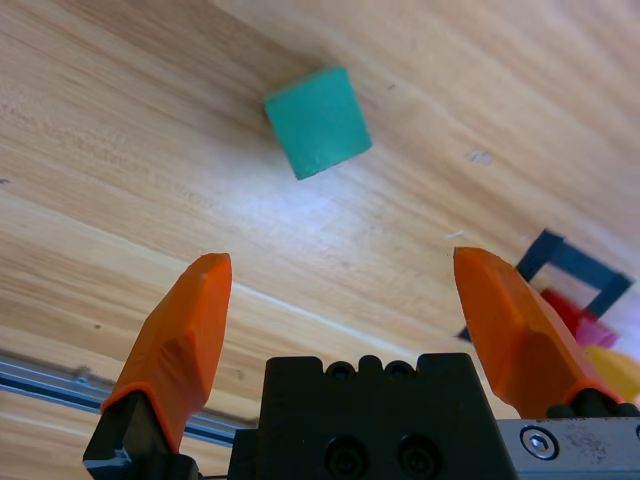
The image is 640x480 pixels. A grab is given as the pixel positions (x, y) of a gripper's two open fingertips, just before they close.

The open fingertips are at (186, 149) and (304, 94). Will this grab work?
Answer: No

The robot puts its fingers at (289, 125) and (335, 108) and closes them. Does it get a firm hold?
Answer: No

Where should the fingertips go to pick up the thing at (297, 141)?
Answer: [[259, 141], [367, 92]]

